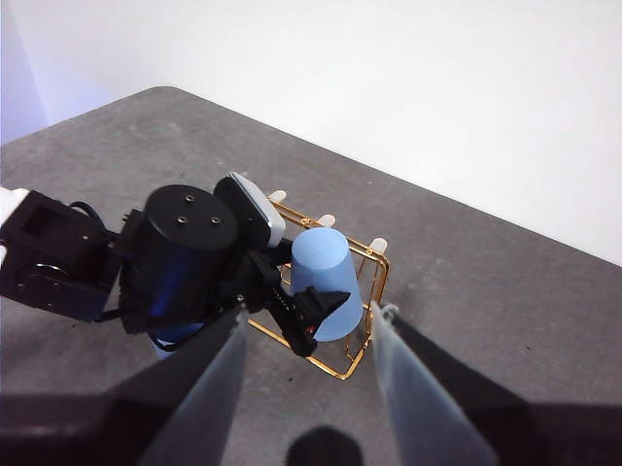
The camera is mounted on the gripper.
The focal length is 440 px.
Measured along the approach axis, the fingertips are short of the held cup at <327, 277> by 7.2 in.
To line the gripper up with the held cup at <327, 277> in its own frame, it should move 0.3 in to the right and 3.2 in down.
